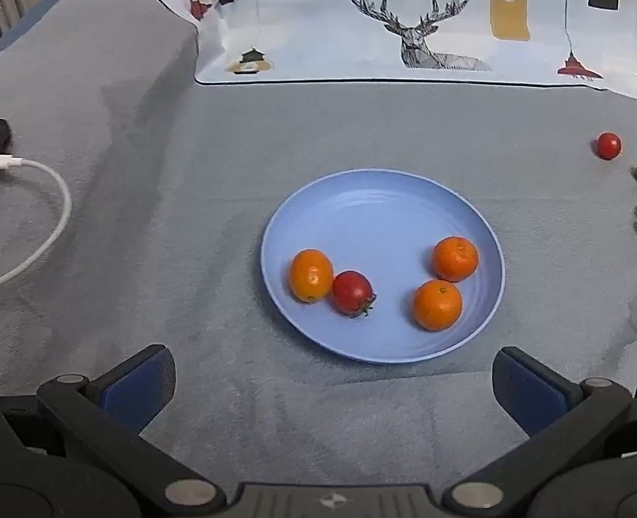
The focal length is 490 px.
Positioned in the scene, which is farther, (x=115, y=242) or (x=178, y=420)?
(x=115, y=242)

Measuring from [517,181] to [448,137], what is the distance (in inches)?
3.65

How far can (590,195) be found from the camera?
45.7 centimetres

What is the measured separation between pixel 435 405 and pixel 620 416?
0.847 ft

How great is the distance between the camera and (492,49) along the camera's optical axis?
63.0cm

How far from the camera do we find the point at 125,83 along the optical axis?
1.260 ft

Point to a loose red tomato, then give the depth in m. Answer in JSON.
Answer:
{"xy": [608, 145], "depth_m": 0.482}

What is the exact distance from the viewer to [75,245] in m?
0.31

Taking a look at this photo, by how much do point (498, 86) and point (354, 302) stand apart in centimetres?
39.2

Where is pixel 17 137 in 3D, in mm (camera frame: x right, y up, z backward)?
(-208, 80, -283)

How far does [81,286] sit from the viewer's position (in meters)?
0.31

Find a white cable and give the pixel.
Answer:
(32, 259)

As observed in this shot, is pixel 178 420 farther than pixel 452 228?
No

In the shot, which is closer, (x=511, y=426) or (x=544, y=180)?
(x=511, y=426)

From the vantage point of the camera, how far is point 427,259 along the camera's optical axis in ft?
1.32

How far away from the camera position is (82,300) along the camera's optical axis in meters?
0.31

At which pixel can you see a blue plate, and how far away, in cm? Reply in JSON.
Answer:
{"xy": [385, 201], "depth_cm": 43.9}

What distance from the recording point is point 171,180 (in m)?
0.46

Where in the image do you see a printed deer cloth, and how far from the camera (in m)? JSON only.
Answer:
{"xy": [483, 10], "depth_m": 0.629}

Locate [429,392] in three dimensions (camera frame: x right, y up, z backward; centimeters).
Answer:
(7.8, -9.5, -33.0)

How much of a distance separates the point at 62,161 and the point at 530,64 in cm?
61.1
